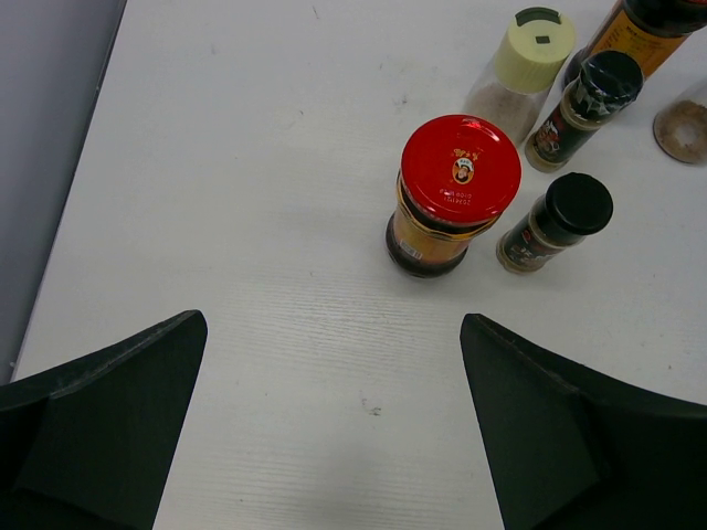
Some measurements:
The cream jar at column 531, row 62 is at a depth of 283 mm.
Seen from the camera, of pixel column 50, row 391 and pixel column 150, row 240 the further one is pixel column 150, row 240.
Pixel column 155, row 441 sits 110 mm from the camera.
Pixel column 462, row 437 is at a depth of 320 mm.
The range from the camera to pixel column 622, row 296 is 346 mm.
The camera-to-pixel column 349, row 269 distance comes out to 354 mm.
